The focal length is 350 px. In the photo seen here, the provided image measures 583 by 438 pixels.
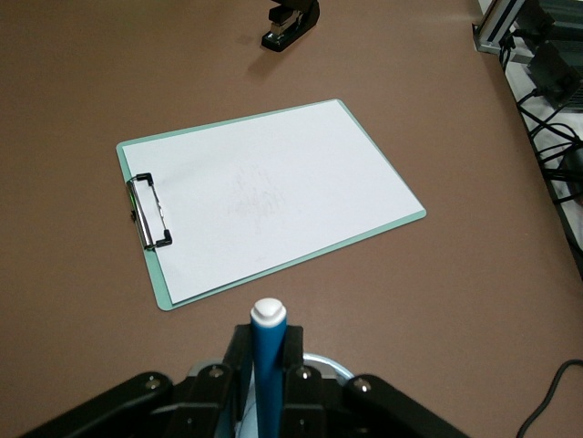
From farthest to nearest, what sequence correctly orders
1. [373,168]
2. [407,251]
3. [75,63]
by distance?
[75,63], [373,168], [407,251]

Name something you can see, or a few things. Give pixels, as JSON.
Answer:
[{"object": "cup", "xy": [323, 363]}]

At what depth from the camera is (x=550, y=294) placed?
377 mm

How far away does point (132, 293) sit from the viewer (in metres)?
0.32

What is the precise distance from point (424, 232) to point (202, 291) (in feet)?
0.82

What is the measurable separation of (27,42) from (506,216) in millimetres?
694

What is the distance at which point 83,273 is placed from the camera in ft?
1.06

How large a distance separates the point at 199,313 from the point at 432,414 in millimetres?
252

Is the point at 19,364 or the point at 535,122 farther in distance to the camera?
the point at 535,122

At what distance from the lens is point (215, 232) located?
36.3 centimetres

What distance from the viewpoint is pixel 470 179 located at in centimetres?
46.1

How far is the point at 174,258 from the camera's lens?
0.34m

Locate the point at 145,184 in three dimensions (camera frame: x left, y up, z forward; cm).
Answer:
(16.1, 3.9, 38.2)

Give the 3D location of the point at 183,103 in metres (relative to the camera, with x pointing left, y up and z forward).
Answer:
(0.147, 0.156, 0.470)

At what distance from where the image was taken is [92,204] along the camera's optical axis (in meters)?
0.36

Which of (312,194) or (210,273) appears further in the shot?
(312,194)

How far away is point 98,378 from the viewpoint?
0.28 meters

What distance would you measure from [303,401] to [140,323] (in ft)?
0.81
